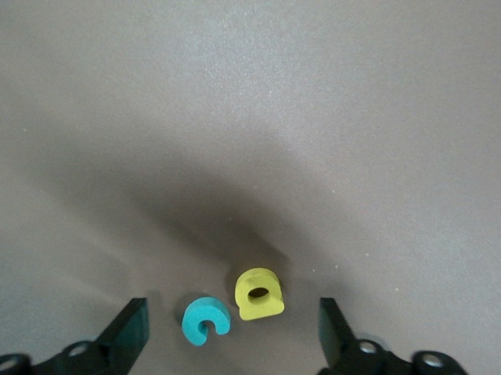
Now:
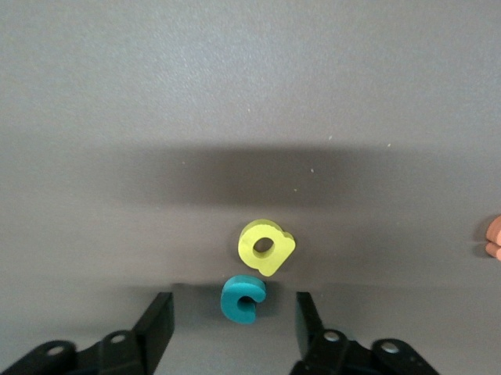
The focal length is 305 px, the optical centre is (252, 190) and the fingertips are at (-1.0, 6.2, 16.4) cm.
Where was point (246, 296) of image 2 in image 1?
[210, 320]
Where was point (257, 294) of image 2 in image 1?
[221, 322]
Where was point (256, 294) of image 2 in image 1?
[220, 322]
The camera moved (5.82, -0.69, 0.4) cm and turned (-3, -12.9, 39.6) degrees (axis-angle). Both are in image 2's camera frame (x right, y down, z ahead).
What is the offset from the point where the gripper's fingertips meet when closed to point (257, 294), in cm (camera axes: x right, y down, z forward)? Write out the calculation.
Same point in image 1: (221, 322)
Lens distortion: small
Without the rotation = (221, 322) rotated by (3, 12.9, -39.6) degrees = (372, 275)
Shift in x = 372 - 257 = 115 px
Pixels from centre = 372 - 252 = 120 px
Depth = (focal length * move right - pixels from centre * move ahead) / shift = (305 * 5.82 - 120 * 0.4) / 115 = (1775.1 - 48) / 115 = 1727.1 / 115 = 15.0 cm
Right of the camera = (x - centre x) * depth / focal length = (257 - 252) * 15.0 / 305 = 0.2 cm
Down from the camera = (y - centre y) * depth / focal length = (294 - 190) * 15.0 / 305 = 5.1 cm
Offset = (right, down, depth) - fingertips = (0.2, 5.1, 15.0) - (-1.0, 6.2, 16.4) = (1.2, -1.1, -1.4) cm
Would closing now pinch that exact spot? maybe
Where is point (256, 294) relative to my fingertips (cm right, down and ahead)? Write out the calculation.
Same point in image 1: (220, 322)
Lens distortion: small
Without the rotation = (220, 322) rotated by (3, 12.9, -39.6) degrees = (371, 276)
Shift in x = 371 - 256 = 115 px
Pixels from centre = 371 - 252 = 119 px
Depth = (focal length * move right - pixels from centre * move ahead) / shift = (305 * 5.82 - 119 * 0.4) / 115 = (1775.1 - 47.6) / 115 = 1727.5 / 115 = 15.0 cm
Right of the camera = (x - centre x) * depth / focal length = (256 - 252) * 15.0 / 305 = 0.2 cm
Down from the camera = (y - centre y) * depth / focal length = (294 - 190) * 15.0 / 305 = 5.1 cm
Offset = (right, down, depth) - fingertips = (0.2, 5.1, 15.0) - (-1.0, 6.2, 16.4) = (1.2, -1.1, -1.4) cm
Would closing now pinch that exact spot? maybe
